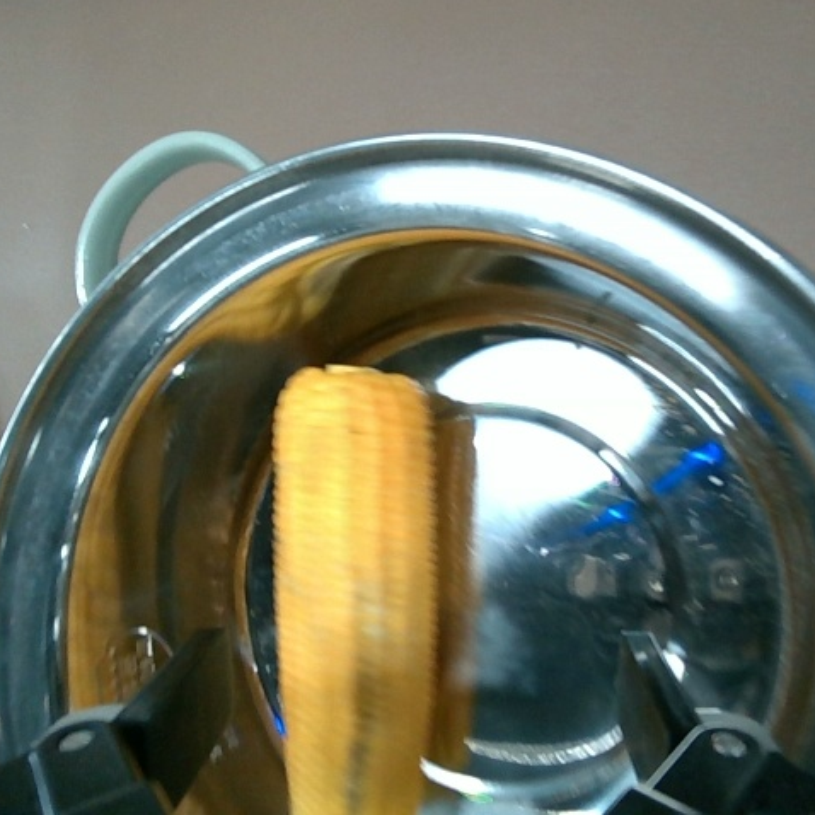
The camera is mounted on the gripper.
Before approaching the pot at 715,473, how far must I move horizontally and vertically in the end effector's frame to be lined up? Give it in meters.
The gripper should go 0.087 meters right and 0.034 meters up.

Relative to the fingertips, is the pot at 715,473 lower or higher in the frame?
The pot at 715,473 is higher in the frame.

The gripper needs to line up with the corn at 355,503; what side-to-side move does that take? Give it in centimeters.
2.2 centimeters left, roughly.

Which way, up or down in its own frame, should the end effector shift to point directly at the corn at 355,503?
It's up in the gripper's frame.

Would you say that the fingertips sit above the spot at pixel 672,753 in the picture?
Yes.

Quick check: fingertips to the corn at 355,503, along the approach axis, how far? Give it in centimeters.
2.0 centimeters forward.

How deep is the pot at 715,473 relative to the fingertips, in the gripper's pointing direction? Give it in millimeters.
Roughly 47 millimeters.

